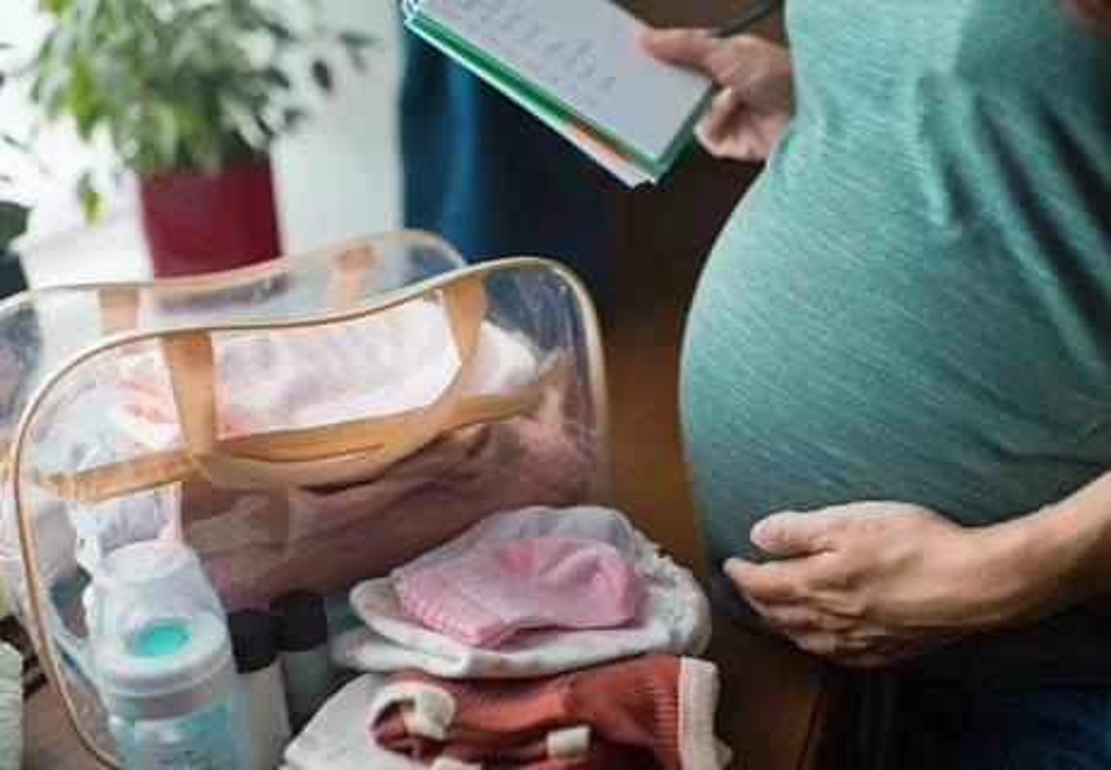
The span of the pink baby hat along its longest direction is 0.15 meters.
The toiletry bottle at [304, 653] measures 0.03 meters across.
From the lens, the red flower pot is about 1.77 meters away.
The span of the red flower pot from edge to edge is 0.12 meters.
